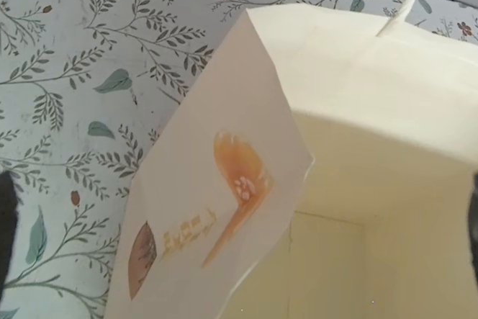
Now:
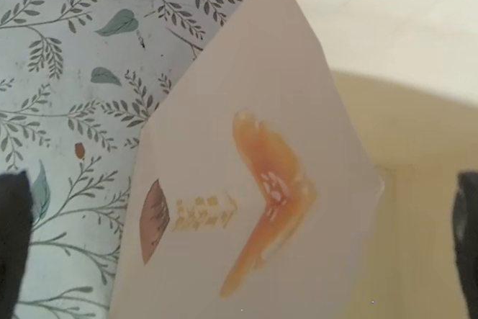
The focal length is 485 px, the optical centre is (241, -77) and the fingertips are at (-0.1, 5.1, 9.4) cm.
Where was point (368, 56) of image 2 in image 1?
[323, 97]
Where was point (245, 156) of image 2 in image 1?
[222, 169]
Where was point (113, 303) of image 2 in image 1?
out of view
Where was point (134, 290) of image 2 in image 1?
out of view
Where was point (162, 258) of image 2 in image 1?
[148, 288]
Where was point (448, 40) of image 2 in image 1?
[382, 80]
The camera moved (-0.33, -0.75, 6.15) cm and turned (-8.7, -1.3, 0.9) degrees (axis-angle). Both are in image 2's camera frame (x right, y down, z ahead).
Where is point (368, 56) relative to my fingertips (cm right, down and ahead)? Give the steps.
Same point in image 1: (323, 97)
Lens distortion: small, but non-square pixels can throw off triangulation
Depth by eye: about 20.1 cm
Right of the camera: about 5.3 cm
Down from the camera: about 5.2 cm
From the fingertips = (right, down, depth) - fingertips = (5.3, 5.2, 20.1) - (-0.1, 5.1, 9.4) = (5.4, 0.1, 10.7) cm
Between the fingers? no
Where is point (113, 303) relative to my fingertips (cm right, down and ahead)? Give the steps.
Same point in image 1: out of view, so can't triangulate
Depth by eye: about 28.7 cm
Right of the camera: about -7.5 cm
Down from the camera: about 21.1 cm
From the fingertips = (right, down, depth) - fingertips = (-7.5, 21.1, 28.7) - (-0.1, 5.1, 9.4) = (-7.4, 16.0, 19.3) cm
Between the fingers? no
